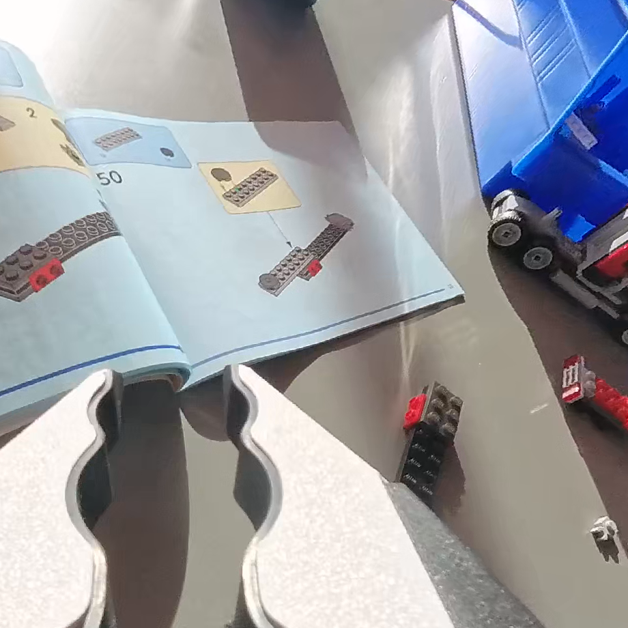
> Is pixel (75, 166) or is pixel (487, 210) the farther one from the camera?
pixel (487, 210)
> Is pixel (252, 52) or is pixel (482, 485) the farther one from the camera?
pixel (252, 52)
> Is pixel (581, 345) or is pixel (325, 348) the farther one from the camera?
pixel (581, 345)
> Calculate the distance from pixel (75, 166) to pixel (482, 485). Use centimetres. Digits only.
20.7
> Tell me the distance from the viewpoint to pixel (74, 501). Use centimetres. Digits only.
7.9
> Give the 3D distance separating pixel (74, 501) and pixel (581, 345). Use centimetres. Digits only.
35.3
